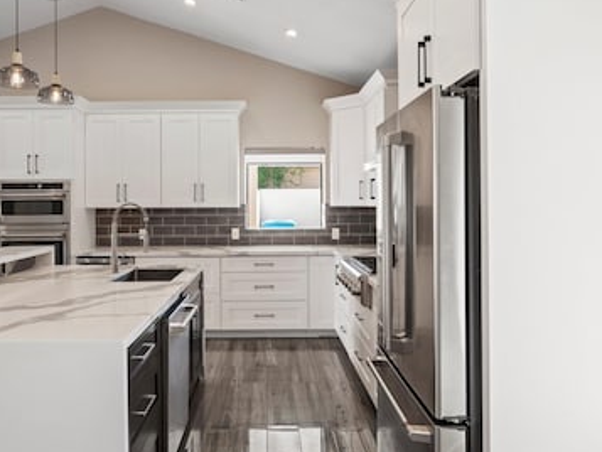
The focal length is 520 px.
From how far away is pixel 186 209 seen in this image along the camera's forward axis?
5678mm

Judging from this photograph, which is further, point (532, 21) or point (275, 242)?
point (275, 242)

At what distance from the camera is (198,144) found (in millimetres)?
5334

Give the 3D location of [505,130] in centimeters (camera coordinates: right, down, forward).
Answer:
(56, -27, 148)

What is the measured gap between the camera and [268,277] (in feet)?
17.0

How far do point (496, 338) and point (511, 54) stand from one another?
0.79 metres

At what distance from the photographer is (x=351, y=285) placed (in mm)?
3878

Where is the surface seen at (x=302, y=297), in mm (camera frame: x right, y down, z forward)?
(3, 709, 5209)

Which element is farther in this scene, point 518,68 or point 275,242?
point 275,242

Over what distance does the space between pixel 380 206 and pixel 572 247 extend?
874 millimetres

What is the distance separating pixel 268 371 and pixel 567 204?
10.3 ft

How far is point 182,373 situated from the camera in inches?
112

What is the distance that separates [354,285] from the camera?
3.75 m

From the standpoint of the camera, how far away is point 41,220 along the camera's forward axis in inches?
194

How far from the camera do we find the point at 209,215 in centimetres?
571

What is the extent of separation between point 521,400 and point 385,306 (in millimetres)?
681

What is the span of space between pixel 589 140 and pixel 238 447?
7.46ft

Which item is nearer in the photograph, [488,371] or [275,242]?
[488,371]

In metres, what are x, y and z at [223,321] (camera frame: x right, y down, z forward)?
(-0.78, 0.94, 5.14)

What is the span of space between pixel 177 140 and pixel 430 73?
3.84 m

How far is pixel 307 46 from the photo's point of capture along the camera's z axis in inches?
194
